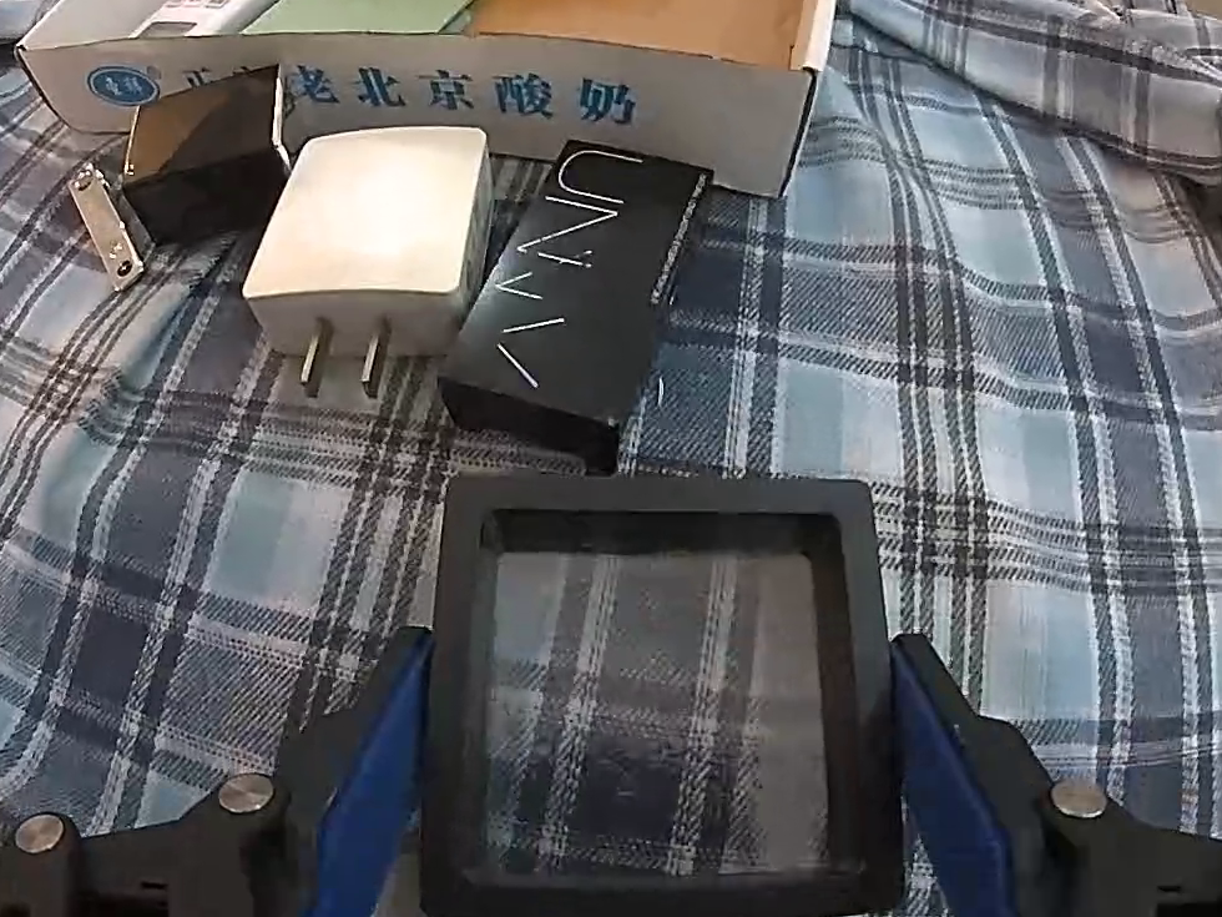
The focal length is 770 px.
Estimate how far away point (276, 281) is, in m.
0.134
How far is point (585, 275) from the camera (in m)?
0.142
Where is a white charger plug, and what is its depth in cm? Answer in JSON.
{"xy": [370, 241], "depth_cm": 13.9}
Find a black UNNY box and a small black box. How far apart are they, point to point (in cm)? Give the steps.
Black UNNY box: pixel (577, 291), depth ≈ 14.0 cm
Small black box: pixel (202, 160), depth ≈ 14.1 cm
Gap across the image ≈ 9.3 cm
Depth gap = 14.1 - 14.0 = 0.1 cm
Straight-line distance = sqrt(gap across the image^2 + depth gap^2) = sqrt(9.3^2 + 0.1^2) = 9.3 cm
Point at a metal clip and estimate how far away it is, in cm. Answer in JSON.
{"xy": [107, 233], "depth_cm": 16.1}
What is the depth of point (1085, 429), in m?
0.152
